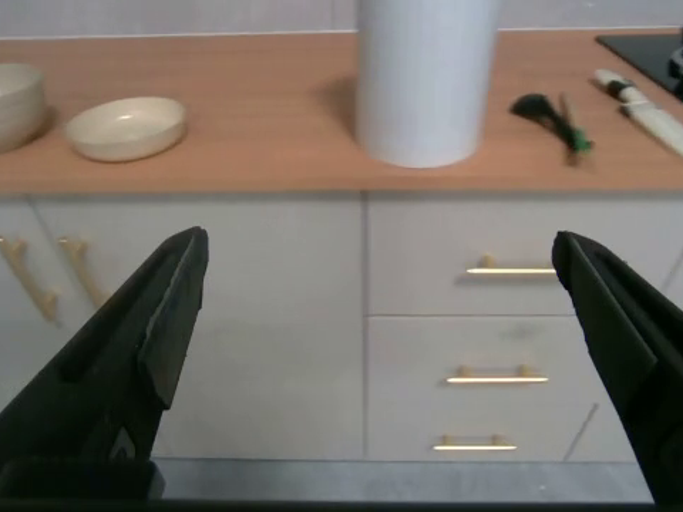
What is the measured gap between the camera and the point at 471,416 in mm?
861

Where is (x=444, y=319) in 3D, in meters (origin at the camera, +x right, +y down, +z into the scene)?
(0.149, 0.091, 0.668)

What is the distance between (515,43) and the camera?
0.84m

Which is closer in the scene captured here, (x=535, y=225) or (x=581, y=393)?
(x=535, y=225)

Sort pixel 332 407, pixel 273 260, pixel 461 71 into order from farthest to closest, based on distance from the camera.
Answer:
pixel 332 407
pixel 273 260
pixel 461 71

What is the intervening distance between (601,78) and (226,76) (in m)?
0.56

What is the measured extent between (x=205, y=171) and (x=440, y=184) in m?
0.25

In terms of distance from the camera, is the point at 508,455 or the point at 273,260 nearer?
the point at 273,260

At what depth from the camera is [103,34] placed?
3.153 feet

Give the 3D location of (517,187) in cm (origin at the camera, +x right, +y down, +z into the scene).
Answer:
(18.8, -7.4, 49.5)

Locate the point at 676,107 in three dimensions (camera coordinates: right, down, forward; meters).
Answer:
(0.450, -0.200, 0.615)

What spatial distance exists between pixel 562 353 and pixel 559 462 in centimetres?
40.3

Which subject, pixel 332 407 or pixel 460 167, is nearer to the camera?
pixel 460 167

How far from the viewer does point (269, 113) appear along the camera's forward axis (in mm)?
621

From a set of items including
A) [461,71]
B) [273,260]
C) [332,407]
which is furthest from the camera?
[332,407]

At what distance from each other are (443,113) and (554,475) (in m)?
0.85

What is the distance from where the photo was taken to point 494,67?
73.8 cm

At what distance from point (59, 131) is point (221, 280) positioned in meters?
0.28

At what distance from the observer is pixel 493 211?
53.1cm

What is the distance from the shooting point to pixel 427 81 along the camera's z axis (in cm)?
44.2

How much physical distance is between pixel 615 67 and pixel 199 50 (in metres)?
0.71

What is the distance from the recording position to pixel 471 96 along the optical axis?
461 mm

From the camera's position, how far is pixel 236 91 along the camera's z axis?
68.4cm
